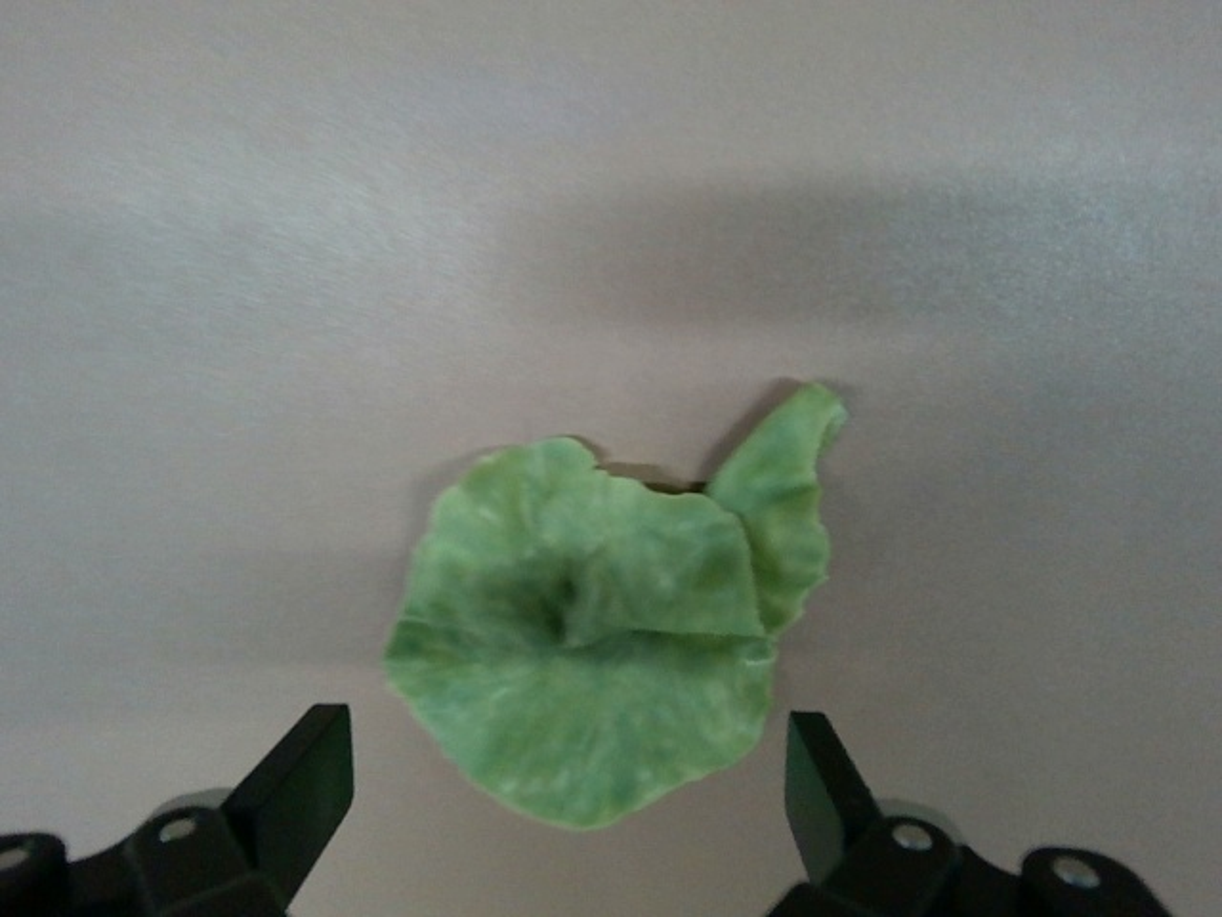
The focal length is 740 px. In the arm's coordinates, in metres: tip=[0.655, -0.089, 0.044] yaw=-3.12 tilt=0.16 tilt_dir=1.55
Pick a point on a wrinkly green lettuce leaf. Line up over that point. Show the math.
Wrinkly green lettuce leaf: pixel (583, 648)
Spot straight below the gripper: (581, 650)
Gap right in the picture ≈ 0.001 m
Gap up in the picture ≈ 0.000 m
Picture right, in the arm's axes = (cos(yaw), sin(yaw)) = (cos(-3.12), sin(-3.12)) = (-1.000, -0.022)
Picture up, in the arm's axes = (-sin(yaw), cos(yaw)) = (0.022, -1.000)
Move = gap right × picture right + gap up × picture up = 0.001 × (-1.000, -0.022) + 0.000 × (0.022, -1.000) = (-0.001, 0.000) m
Target = tip + move = (0.655, -0.089) + (-0.001, 0.000) = (0.654, -0.089) m
Length of the move = √((-0.001)² + 0.000²) = 0.001 m
Lined up before moving (within 0.02 m)? 0.001 < 0.02, so yes
